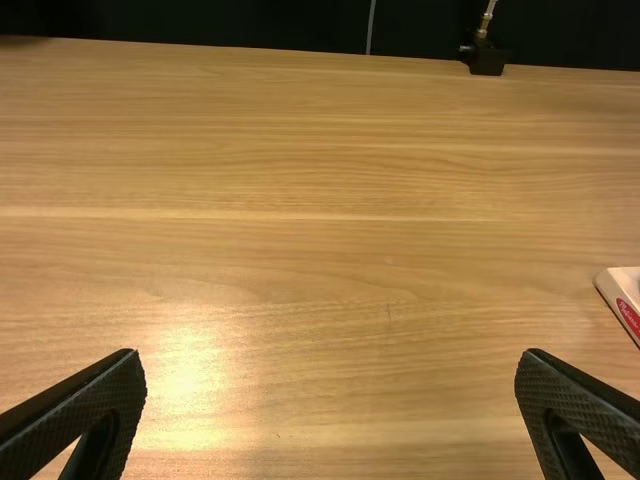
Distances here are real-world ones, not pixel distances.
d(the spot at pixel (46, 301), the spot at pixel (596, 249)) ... 16 inches.
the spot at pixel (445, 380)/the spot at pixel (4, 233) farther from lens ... The spot at pixel (4, 233).
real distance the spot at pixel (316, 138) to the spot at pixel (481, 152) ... 7 inches.
